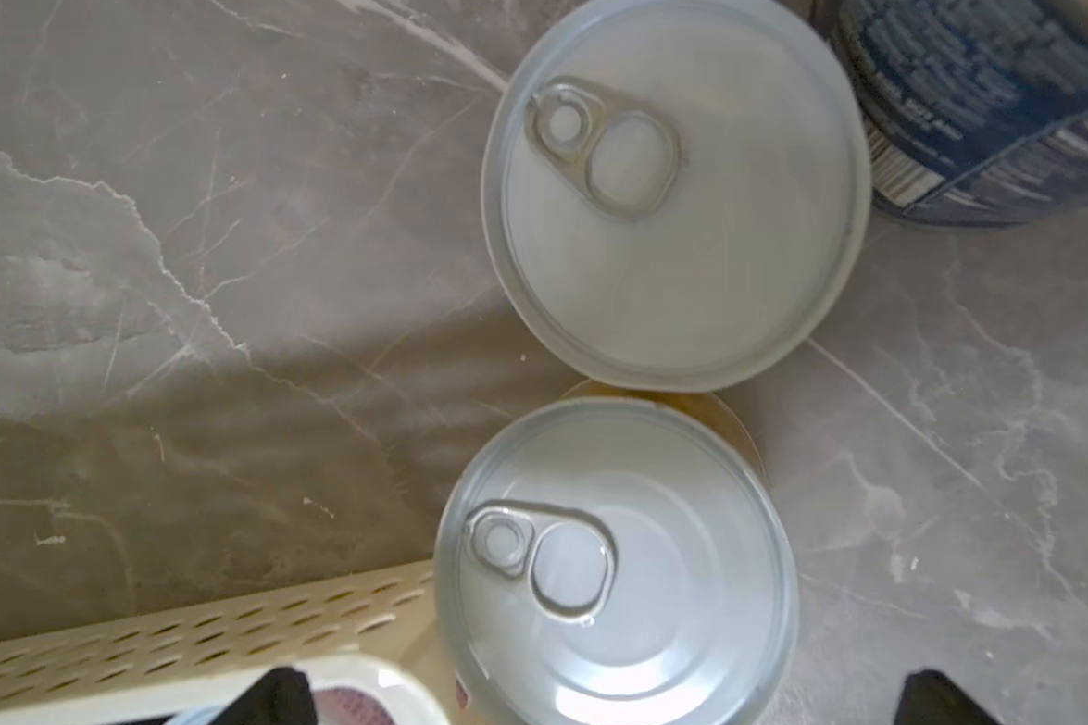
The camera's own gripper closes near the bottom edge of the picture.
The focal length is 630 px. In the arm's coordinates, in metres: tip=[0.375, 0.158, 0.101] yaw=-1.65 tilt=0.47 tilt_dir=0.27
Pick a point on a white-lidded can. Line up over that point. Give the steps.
White-lidded can: at (614, 565)
Spot straight below the gripper: (622, 602)
Error right in the image ≈ -0.002 m
Error up in the image ≈ 0.007 m
Image right, in the arm's axes = (cos(yaw), sin(yaw)) = (cos(-1.65), sin(-1.65)) = (-0.079, -0.997)
Image up, in the arm's axes = (-sin(yaw), cos(yaw)) = (0.997, -0.079)
Move = error right × image right + error up × image up = -0.002 × (-0.079, -0.997) + 0.007 × (0.997, -0.079) = (0.007, 0.001) m
Goal = tip + move = (0.375, 0.158) + (0.007, 0.001) = (0.382, 0.159) m
Length of the move = √(0.007² + 0.001²) = 0.007 m
Lined up before moving (within 0.02 m)? 0.007 < 0.02, so yes
